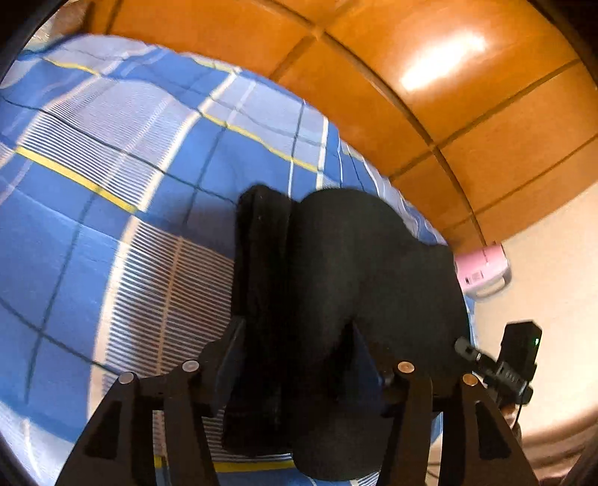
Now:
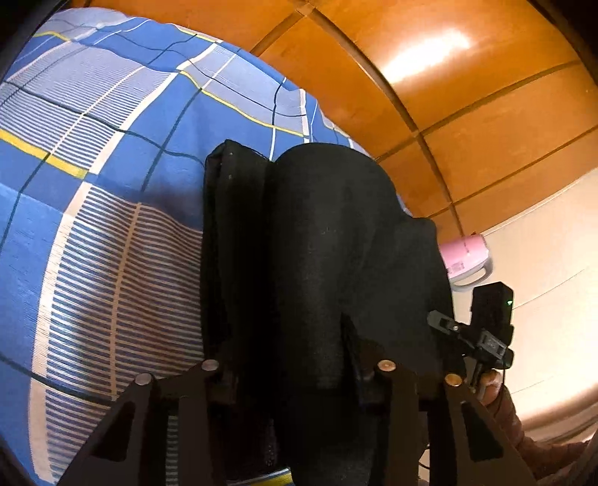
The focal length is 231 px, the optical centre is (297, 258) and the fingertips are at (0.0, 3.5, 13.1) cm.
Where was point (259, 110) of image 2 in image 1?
[280, 142]
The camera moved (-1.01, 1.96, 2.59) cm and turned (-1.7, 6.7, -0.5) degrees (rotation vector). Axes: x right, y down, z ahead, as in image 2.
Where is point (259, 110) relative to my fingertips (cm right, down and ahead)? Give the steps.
In image 1: (280, 142)
Lens distortion: too large to triangulate
Depth by eye ~ 24.6 cm
Right of the camera ~ -4.9 cm
Down from the camera ~ -18.7 cm
Offset = (right, down, depth) - fingertips = (-4.9, -18.7, 24.6) - (0.0, 3.5, 13.1) = (-4.9, -22.2, 11.5) cm
Between the fingers? no
